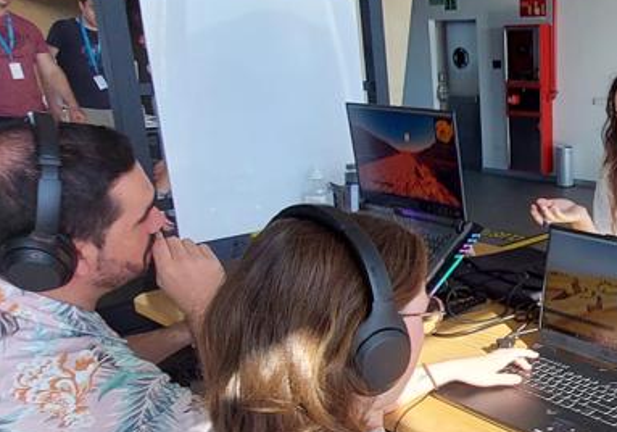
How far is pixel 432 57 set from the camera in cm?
924

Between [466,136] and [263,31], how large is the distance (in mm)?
6881

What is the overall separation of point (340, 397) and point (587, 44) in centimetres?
757

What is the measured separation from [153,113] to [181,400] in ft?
4.77

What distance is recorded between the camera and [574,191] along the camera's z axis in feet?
25.4

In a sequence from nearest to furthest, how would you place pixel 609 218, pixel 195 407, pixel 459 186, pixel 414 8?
1. pixel 195 407
2. pixel 459 186
3. pixel 609 218
4. pixel 414 8

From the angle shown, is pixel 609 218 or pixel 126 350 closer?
pixel 126 350

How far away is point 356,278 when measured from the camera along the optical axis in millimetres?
795

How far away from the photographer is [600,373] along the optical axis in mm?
1382

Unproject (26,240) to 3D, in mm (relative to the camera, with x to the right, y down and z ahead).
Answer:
(-439, 40, 1134)

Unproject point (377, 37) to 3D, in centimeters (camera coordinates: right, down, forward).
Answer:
(28, -71, 291)

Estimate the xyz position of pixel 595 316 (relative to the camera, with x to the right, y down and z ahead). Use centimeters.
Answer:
(59, 21, 143)

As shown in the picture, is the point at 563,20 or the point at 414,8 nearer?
the point at 563,20

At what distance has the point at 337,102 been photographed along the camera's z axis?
9.50 feet

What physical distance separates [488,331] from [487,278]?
31 centimetres

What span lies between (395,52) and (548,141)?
3.43 meters

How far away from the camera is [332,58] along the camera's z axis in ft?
9.41

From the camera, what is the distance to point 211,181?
254cm

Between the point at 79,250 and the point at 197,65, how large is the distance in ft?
4.55

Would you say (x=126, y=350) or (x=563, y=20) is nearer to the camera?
(x=126, y=350)

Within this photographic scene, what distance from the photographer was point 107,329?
1.24 metres

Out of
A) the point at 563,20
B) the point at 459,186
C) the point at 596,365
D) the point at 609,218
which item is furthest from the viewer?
the point at 563,20

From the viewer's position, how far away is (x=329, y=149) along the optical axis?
2.86 meters
